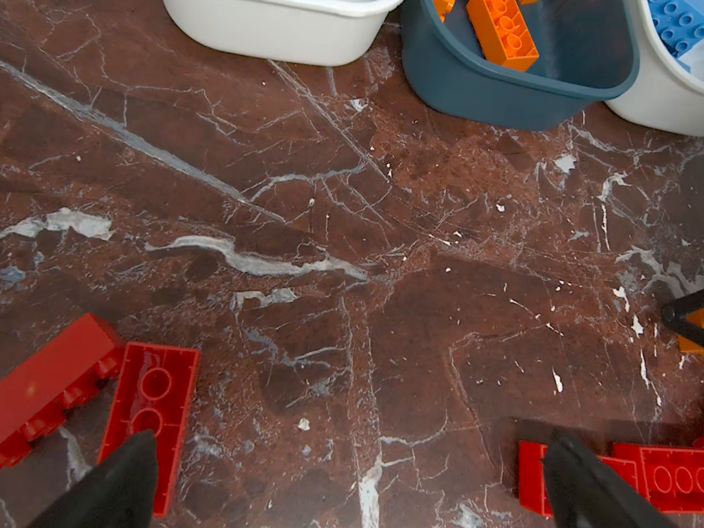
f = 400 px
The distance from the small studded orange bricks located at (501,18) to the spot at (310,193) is 8.1 inches.
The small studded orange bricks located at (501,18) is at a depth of 11.9 inches.
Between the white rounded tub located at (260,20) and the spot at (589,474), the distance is 9.5 inches.
